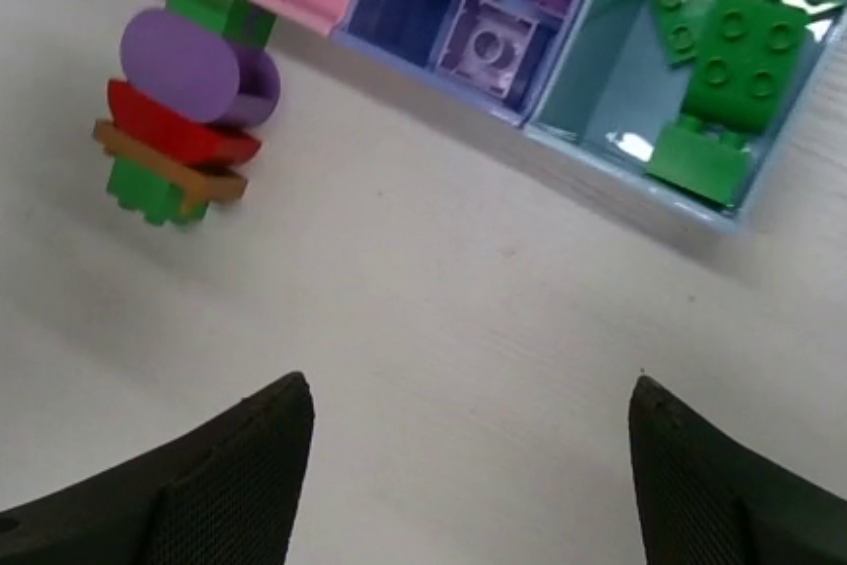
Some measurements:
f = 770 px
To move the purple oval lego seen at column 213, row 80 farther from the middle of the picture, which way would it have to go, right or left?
left
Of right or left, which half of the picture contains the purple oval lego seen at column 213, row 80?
left
